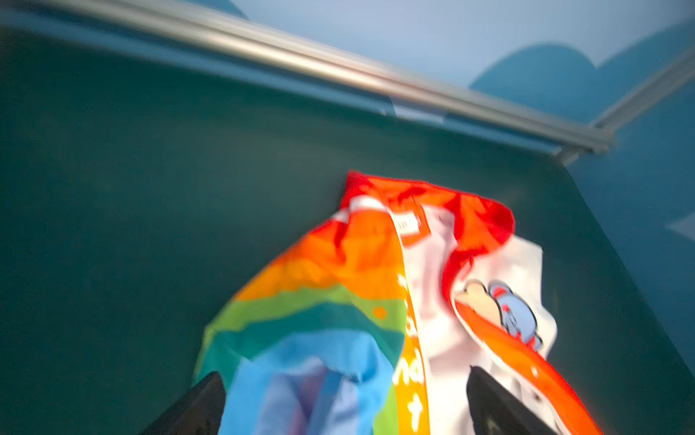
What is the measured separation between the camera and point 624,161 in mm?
576

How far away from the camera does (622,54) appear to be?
453mm

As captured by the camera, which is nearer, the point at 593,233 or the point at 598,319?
the point at 598,319

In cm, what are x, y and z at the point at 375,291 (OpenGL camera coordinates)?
(3.8, -5.4, -27.3)

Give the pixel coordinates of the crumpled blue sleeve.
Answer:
(300, 377)

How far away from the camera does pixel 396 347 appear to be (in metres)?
0.246

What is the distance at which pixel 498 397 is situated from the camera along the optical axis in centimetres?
8.0

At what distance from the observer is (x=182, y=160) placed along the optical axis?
0.317 meters

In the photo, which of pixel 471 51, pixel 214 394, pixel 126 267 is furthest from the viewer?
pixel 471 51

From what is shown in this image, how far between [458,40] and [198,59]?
0.421m

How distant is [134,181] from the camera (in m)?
0.286

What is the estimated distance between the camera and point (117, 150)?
296 mm

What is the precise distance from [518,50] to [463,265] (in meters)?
0.389

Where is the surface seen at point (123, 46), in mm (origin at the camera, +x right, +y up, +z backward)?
(-320, 266, -358)

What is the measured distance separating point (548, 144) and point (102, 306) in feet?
3.001

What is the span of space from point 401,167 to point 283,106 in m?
0.233

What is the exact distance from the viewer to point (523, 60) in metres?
0.445

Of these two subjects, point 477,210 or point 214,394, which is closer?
point 214,394
